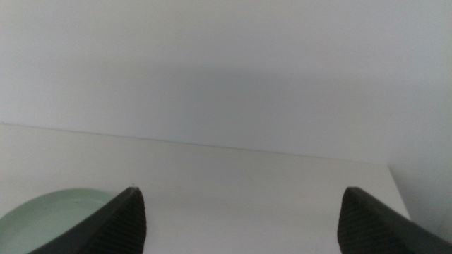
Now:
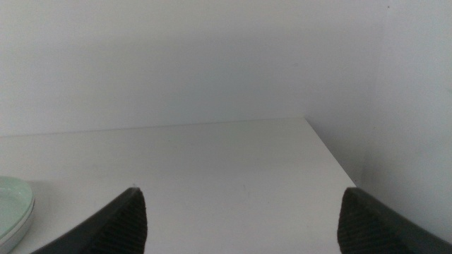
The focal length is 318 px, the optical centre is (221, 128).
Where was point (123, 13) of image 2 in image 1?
[222, 49]
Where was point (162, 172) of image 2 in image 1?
[236, 214]
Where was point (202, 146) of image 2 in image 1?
[277, 188]
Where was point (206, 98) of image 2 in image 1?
[287, 135]
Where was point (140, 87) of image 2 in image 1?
[226, 116]
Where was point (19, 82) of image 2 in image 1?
[120, 96]
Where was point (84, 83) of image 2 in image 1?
[175, 105]
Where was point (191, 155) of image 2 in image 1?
[265, 198]
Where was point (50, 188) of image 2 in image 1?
hidden
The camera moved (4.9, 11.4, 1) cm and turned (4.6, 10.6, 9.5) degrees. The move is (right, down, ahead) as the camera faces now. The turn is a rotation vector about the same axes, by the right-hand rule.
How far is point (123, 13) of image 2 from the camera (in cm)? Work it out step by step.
Match in image 1: (222, 49)
Lens distortion: small
With the camera's turn undone = (222, 49) rotated by (-4.6, -10.6, -9.5) degrees = (152, 80)
Shift in y = 80 - 13 = 67 px
Pixels from centre = 80 - 128 = -48 px
Depth = (focal length * move down - pixels from centre * move ahead) / shift = (318 * 11.4 - (-48) * 1) / 67 = (3625.2 - (-48)) / 67 = 3673.2 / 67 = 54.8 cm
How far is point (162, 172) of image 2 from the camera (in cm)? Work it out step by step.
Match in image 1: (236, 214)
Lens distortion: small
With the camera's turn undone = (236, 214) rotated by (-4.6, -10.6, -9.5) degrees = (193, 244)
Shift in y = 244 - 172 = 72 px
Pixels from centre = 244 - 128 = 116 px
Depth = (focal length * move down - pixels from centre * move ahead) / shift = (318 * 11.4 - 116 * 1) / 72 = (3625.2 - 116) / 72 = 3509.2 / 72 = 48.7 cm
